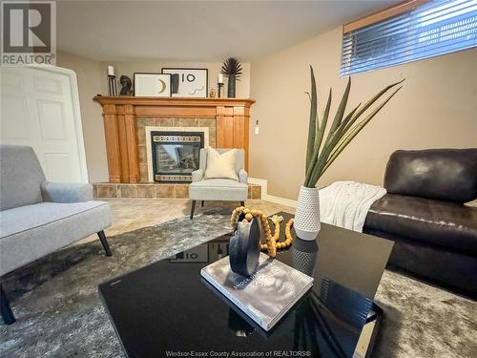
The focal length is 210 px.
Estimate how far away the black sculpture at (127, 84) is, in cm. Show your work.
Edges: (126, 75), (126, 95)
True size ≈ 30.8 cm
Apparent size = 95 − 75 = 20 px
Depth = focal length × true size / apparent size = 210 × 30.8 / 20 = 323.4 cm
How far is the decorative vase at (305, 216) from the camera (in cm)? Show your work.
Edges: (311, 187), (305, 240)
True size ≈ 23.6 cm
Apparent size = √((311 − 305)² + (240 − 187)²) = 53 px
Depth = focal length × true size / apparent size = 210 × 23.6 / 53 = 93.5 cm
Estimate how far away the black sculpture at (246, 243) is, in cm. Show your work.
Edges: (252, 218), (249, 277)
True size ≈ 17.4 cm
Apparent size = √((252 − 249)² + (277 − 218)²) = 59 px
Depth = focal length × true size / apparent size = 210 × 17.4 / 59 = 61.9 cm
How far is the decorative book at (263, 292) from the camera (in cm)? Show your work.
Edges: (205, 266), (274, 325)
True size ≈ 26.5 cm
Apparent size = √((274 − 205)² + (325 − 266)²) = 91 px
Depth = focal length × true size / apparent size = 210 × 26.5 / 91 = 61.2 cm
